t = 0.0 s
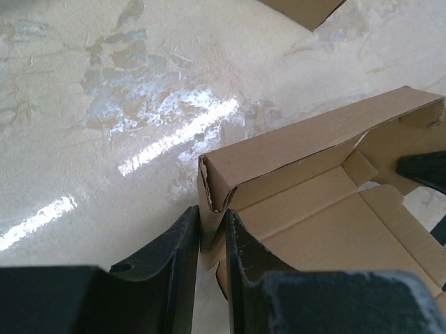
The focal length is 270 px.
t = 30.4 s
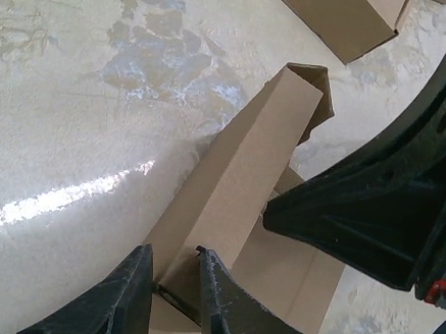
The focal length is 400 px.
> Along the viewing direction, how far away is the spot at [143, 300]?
The distance from the camera to the spot at [143, 300] is 125 millimeters.
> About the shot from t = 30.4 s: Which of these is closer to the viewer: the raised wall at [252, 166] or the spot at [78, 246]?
Of the two, the raised wall at [252, 166] and the spot at [78, 246], the one nearest the camera is the raised wall at [252, 166].
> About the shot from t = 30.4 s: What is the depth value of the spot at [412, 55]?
The range from the camera to the spot at [412, 55] is 434 millimeters.
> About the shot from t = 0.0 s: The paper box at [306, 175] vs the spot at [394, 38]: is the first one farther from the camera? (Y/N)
N
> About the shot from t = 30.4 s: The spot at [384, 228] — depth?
The distance between the camera and the spot at [384, 228] comes out to 194 millimeters.
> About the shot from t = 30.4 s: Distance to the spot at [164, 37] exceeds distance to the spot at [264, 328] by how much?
Behind the spot at [264, 328], at a greater camera distance, sits the spot at [164, 37], by 192 millimeters.
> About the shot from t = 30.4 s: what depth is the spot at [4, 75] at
Seen from the camera, the spot at [4, 75] lies at a depth of 205 millimeters.
